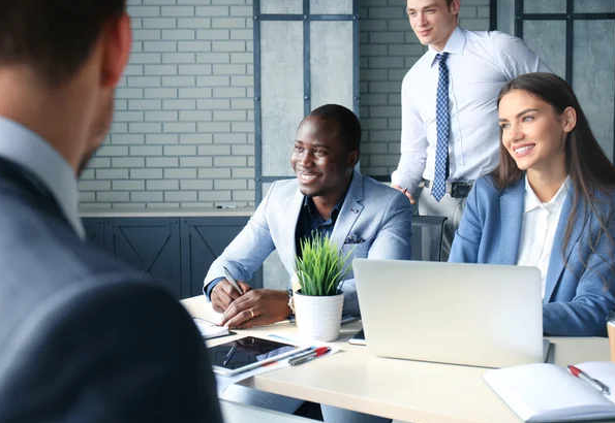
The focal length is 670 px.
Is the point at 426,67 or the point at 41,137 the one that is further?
the point at 426,67

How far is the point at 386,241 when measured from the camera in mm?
2387

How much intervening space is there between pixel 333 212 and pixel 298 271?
79 centimetres

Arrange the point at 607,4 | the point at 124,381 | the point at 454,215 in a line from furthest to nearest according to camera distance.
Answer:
the point at 607,4 > the point at 454,215 > the point at 124,381

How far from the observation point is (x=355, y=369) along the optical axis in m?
1.53

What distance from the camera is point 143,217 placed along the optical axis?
16.8ft

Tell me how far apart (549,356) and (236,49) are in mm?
4545

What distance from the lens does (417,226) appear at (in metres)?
2.64

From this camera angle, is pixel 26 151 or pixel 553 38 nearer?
pixel 26 151

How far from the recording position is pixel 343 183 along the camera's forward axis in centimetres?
254

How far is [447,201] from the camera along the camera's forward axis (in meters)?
3.33

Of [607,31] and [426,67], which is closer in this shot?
[426,67]

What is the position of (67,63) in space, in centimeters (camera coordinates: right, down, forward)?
(-14, -9, 39)

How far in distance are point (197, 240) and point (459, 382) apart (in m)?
3.90

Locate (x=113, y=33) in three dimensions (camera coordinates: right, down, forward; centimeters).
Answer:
(-12, -11, 43)

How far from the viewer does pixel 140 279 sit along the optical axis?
0.33 metres

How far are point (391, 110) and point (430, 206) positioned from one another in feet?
7.97

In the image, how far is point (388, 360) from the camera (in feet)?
5.23

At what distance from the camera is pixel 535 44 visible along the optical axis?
5.01 m

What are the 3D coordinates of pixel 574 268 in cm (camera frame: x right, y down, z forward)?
(81, 17, 204)

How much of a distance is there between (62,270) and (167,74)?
558cm

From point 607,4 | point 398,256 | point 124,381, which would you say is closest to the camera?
point 124,381

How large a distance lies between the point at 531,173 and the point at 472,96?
3.46ft
